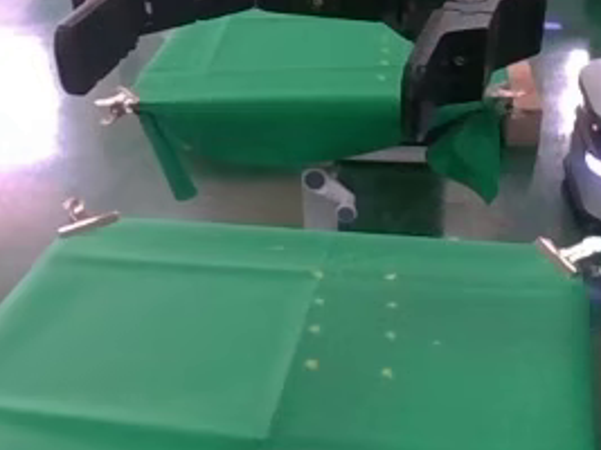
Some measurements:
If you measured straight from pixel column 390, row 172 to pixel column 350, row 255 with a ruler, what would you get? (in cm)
145.9cm
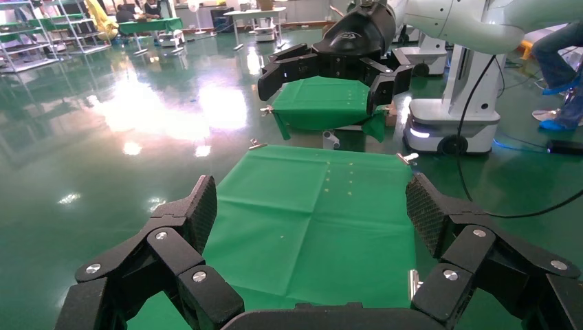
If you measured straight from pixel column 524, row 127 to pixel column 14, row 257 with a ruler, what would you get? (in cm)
352.7cm
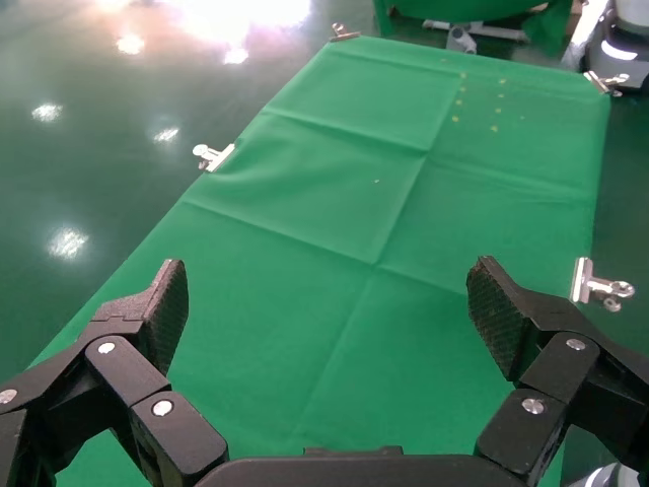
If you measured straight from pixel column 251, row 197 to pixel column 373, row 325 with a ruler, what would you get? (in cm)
26.7cm
